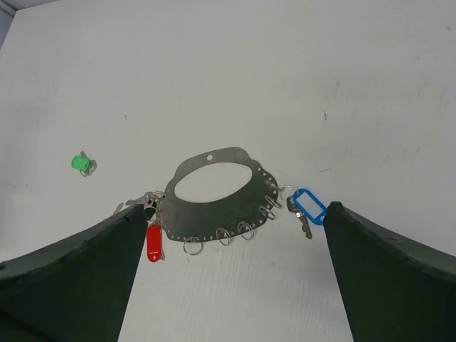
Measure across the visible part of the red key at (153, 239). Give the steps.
Actual size ~ 4.9 cm
Edge pixels: (153, 224), (155, 261)
Size in pixels = sqrt((155 - 153)**2 + (261 - 224)**2) = 37 px
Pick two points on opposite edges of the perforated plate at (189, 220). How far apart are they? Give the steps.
Actual size ~ 10.6 cm
Edge pixels: (208, 152), (223, 228)
Size in pixels = sqrt((223 - 208)**2 + (228 - 152)**2) = 77 px
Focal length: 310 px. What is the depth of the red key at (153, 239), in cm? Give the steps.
Depth = focal length * actual size / size in pixels = 310 * 4.9 / 37 = 41.1 cm
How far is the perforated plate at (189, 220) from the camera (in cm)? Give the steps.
Depth = focal length * actual size / size in pixels = 310 * 10.6 / 77 = 42.7 cm
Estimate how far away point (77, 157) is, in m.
0.517
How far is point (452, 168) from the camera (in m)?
0.301
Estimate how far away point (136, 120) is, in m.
0.495
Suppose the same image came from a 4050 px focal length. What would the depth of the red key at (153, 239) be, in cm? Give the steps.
Depth = focal length * actual size / size in pixels = 4050 * 4.9 / 37 = 536.4 cm
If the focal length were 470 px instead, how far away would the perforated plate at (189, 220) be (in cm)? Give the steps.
Depth = focal length * actual size / size in pixels = 470 * 10.6 / 77 = 64.7 cm
